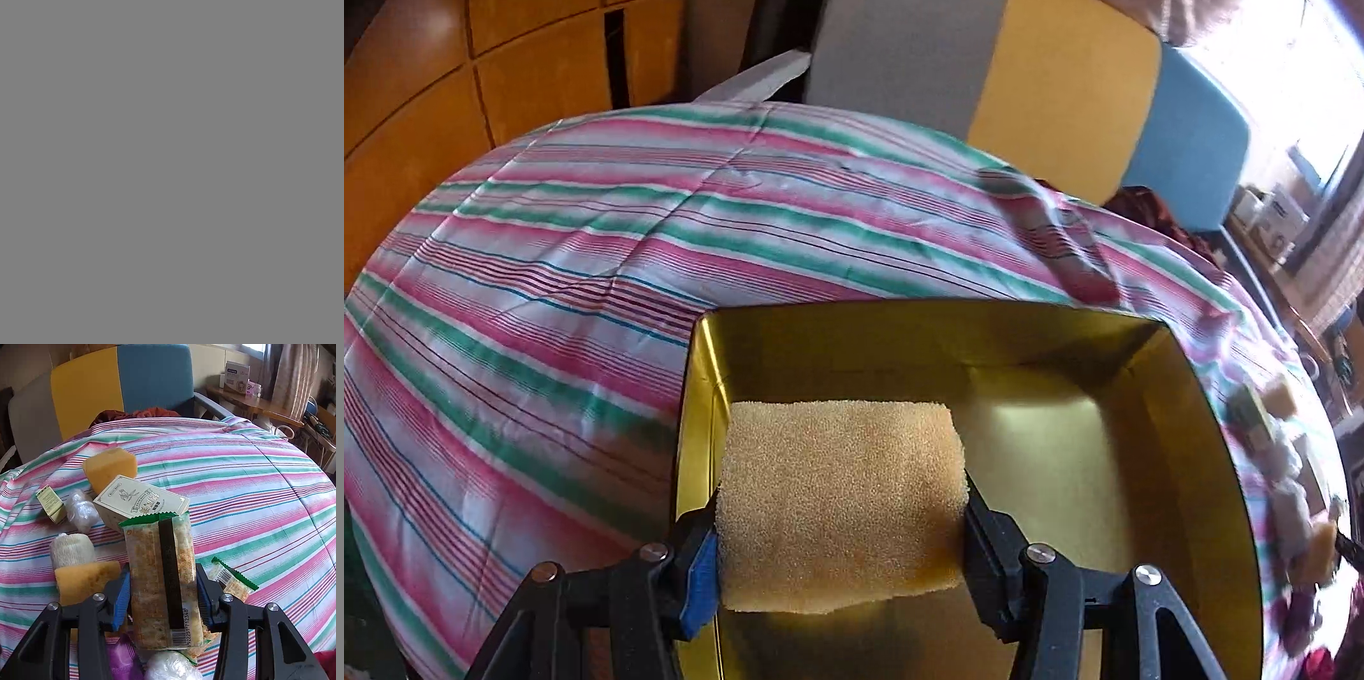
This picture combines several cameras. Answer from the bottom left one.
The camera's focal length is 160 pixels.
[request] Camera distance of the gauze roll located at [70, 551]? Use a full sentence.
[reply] The distance from the camera to the gauze roll located at [70, 551] is 13.5 cm.
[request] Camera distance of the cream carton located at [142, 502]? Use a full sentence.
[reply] The distance from the camera to the cream carton located at [142, 502] is 16.3 cm.
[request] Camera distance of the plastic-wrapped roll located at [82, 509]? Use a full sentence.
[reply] The distance from the camera to the plastic-wrapped roll located at [82, 509] is 16.9 cm.
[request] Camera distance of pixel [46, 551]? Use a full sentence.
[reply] The distance from the camera to pixel [46, 551] is 17.4 cm.
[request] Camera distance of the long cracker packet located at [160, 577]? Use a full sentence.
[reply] The distance from the camera to the long cracker packet located at [160, 577] is 9.5 cm.
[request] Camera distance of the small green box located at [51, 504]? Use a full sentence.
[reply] The distance from the camera to the small green box located at [51, 504] is 18.8 cm.
